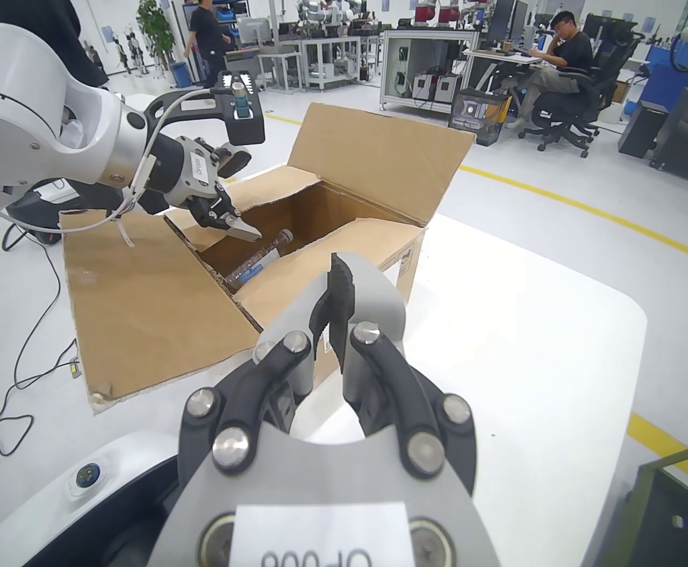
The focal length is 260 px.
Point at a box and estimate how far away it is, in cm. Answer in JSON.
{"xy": [156, 313], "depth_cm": 21.8}
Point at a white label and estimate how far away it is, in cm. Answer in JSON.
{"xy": [355, 534], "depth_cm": 4.6}
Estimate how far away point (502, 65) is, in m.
2.370
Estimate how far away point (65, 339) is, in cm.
114.7
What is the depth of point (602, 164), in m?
2.124
